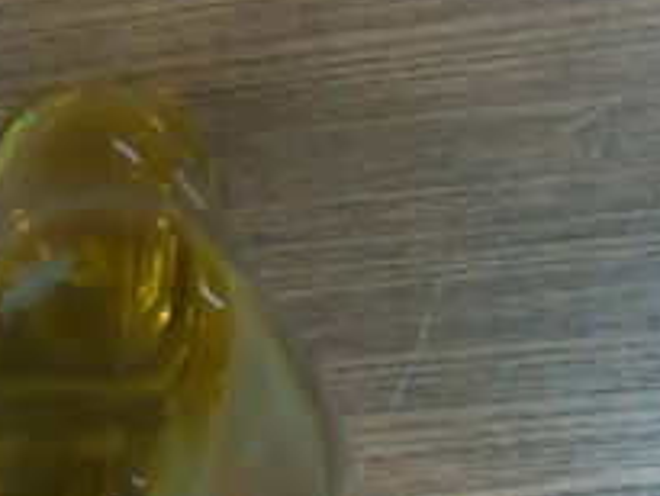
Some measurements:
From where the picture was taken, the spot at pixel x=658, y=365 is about 232 millimeters away.
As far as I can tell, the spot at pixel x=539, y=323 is 225 millimeters from the camera.
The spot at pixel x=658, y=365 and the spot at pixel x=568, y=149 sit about 48 millimeters from each other.
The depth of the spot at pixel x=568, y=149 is 216 millimeters.
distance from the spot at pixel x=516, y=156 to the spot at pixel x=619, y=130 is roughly 19 millimeters
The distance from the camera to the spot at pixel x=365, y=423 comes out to 224 millimeters.
